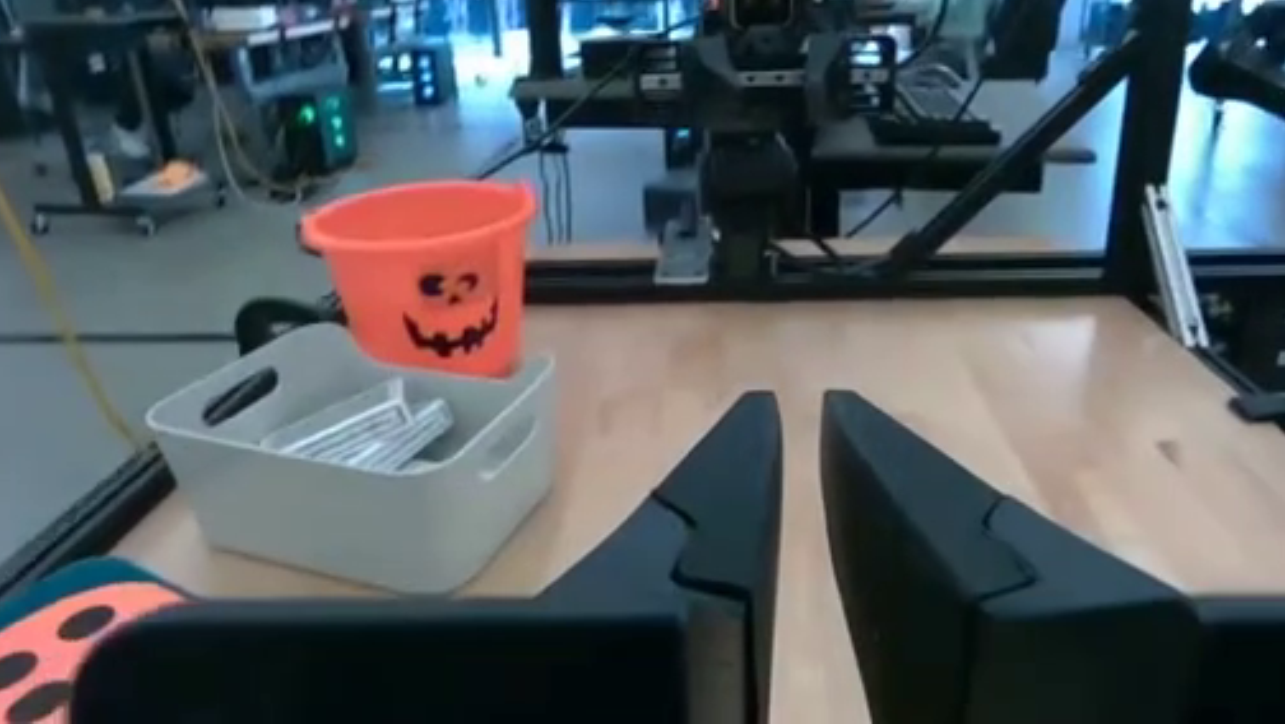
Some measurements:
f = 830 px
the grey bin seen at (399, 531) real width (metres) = 0.215
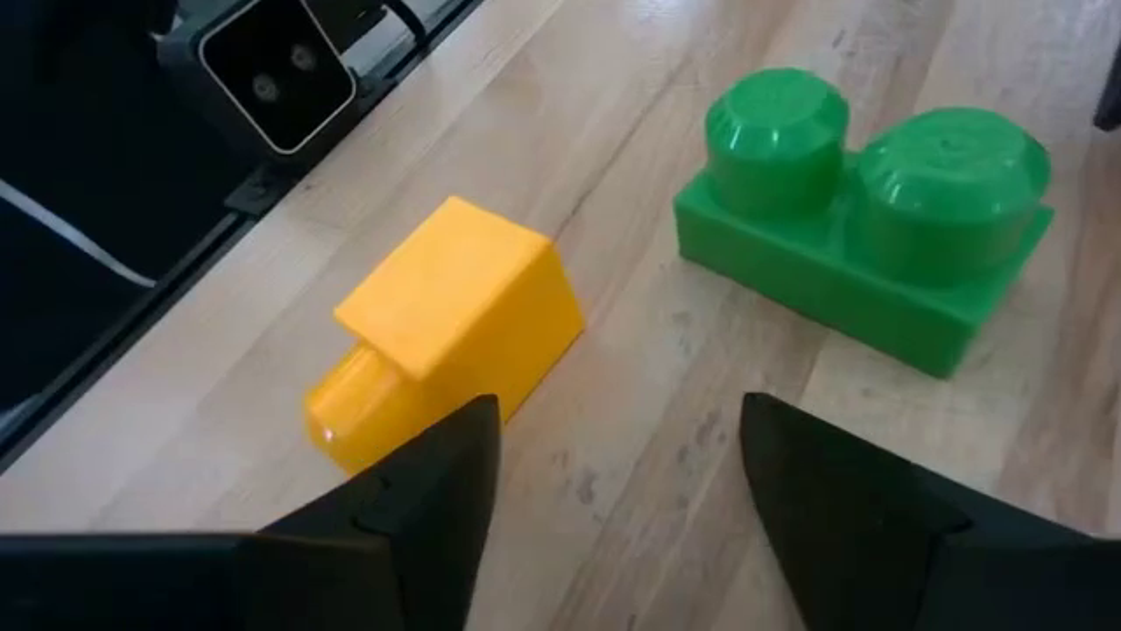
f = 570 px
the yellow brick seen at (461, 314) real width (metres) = 0.057
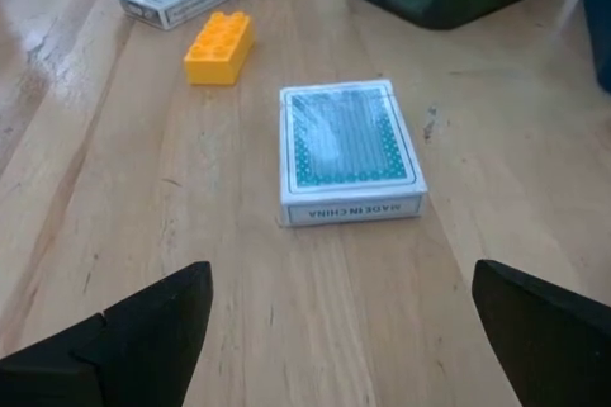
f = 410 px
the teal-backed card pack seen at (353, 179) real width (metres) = 0.065
